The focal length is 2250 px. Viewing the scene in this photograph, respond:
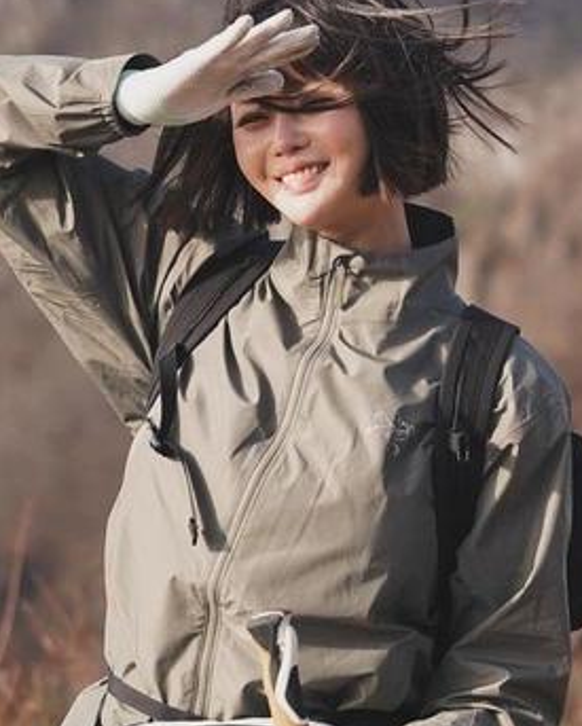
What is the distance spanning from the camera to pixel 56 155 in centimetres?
261

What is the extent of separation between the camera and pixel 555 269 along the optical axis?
48.8 metres

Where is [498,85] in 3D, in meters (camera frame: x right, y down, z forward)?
(0.24, -0.31, 2.57)

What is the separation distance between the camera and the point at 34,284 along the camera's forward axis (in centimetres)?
267

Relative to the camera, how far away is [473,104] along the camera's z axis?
2.64 meters

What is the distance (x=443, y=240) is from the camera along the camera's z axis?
2.52 m

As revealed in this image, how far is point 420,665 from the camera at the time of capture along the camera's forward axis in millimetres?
2383

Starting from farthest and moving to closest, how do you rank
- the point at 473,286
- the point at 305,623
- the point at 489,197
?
the point at 489,197
the point at 473,286
the point at 305,623

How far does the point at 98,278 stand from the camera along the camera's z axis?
263 centimetres

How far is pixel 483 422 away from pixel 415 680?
28 cm

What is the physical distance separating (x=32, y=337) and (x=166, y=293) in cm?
6458

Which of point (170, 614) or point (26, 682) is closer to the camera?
point (170, 614)

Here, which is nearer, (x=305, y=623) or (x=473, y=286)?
(x=305, y=623)

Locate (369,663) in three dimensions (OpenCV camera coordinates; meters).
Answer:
(0.08, 0.31, 2.32)

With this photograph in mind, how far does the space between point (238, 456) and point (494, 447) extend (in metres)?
0.27

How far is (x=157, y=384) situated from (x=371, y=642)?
386 mm

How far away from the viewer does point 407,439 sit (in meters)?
2.34

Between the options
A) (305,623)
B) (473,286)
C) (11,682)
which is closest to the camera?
(305,623)

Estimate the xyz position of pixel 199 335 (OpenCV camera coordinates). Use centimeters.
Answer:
(-10, -3, 249)

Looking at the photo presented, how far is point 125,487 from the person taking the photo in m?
2.51

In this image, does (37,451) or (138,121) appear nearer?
(138,121)

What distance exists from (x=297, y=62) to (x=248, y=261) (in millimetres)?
241

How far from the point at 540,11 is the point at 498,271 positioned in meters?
27.7
